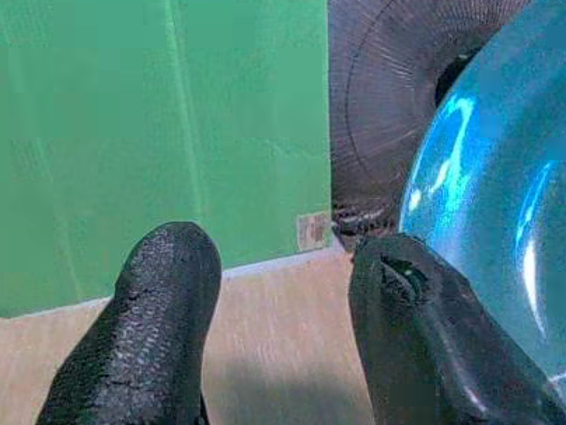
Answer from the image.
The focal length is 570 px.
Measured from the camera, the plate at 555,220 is 0.217 metres away.
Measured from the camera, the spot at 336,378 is 0.303 metres away.
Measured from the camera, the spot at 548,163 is 0.221 metres away.
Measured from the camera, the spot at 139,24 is 0.306 metres away.
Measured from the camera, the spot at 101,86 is 0.316 metres away.
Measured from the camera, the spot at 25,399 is 0.306 metres away.
